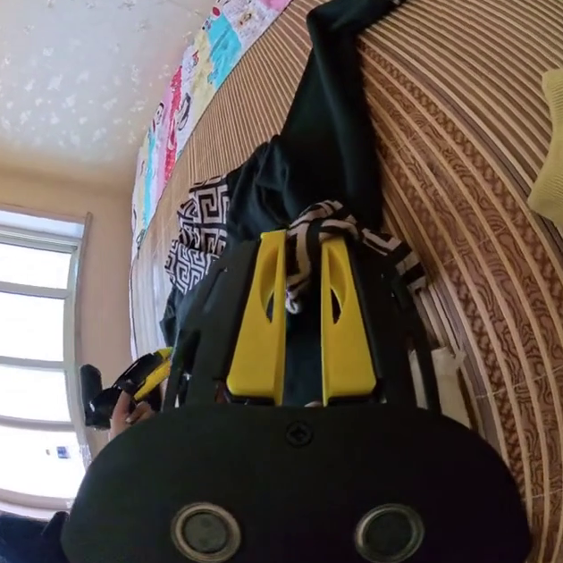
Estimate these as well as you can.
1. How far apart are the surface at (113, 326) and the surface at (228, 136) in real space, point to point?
Roughly 168.3 cm in a straight line.
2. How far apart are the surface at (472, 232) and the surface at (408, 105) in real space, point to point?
Roughly 13.8 cm in a straight line.
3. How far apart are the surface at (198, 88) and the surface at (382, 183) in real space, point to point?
Roughly 83.0 cm in a straight line.
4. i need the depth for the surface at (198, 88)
Estimated at 67.8 cm.
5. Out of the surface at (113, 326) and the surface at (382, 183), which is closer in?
The surface at (382, 183).
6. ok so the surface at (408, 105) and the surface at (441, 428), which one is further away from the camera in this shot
I'd go with the surface at (408, 105).
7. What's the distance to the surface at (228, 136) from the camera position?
It's roughly 46.1 cm from the lens.
